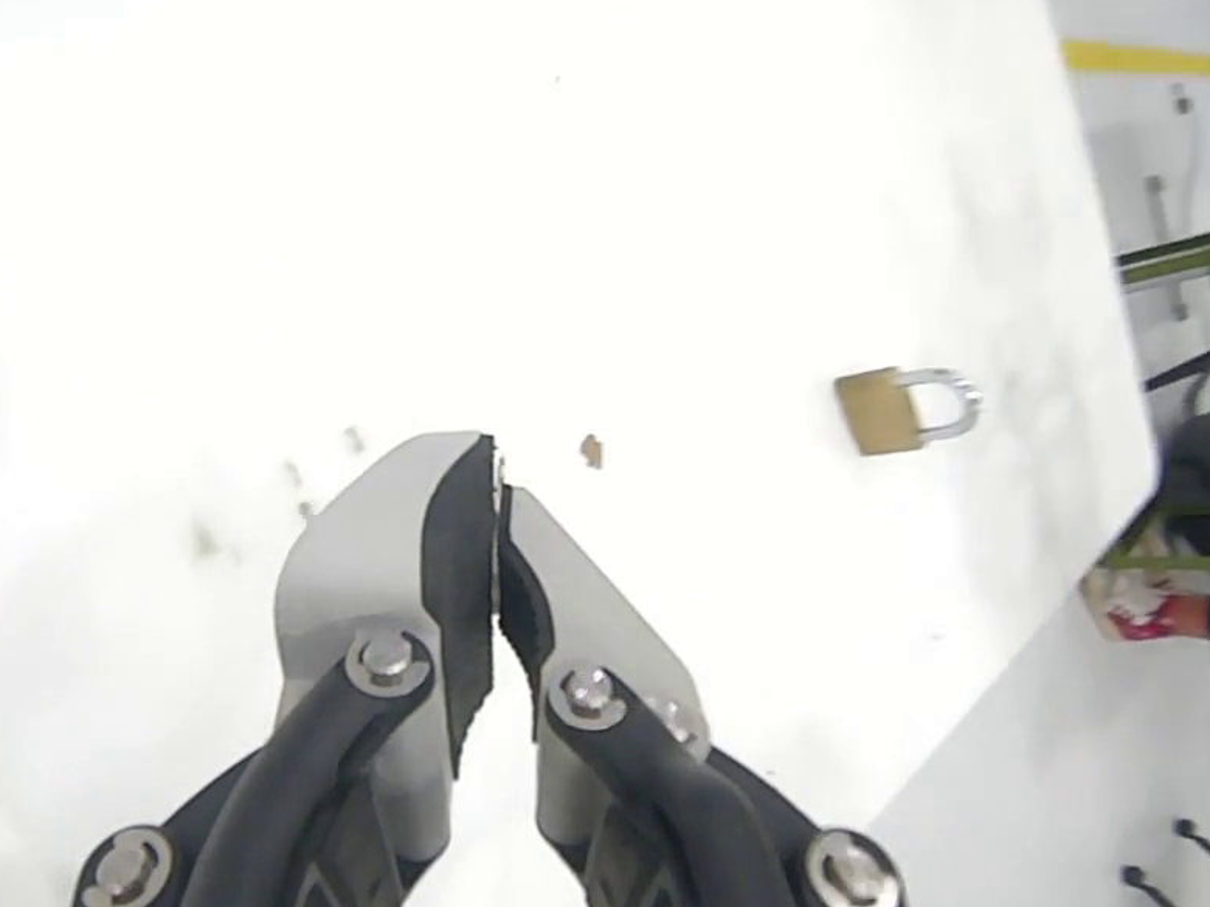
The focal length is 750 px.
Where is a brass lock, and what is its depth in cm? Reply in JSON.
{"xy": [875, 402], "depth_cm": 37.1}
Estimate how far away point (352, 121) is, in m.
0.248
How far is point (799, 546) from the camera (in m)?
0.361
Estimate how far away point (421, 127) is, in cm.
26.2
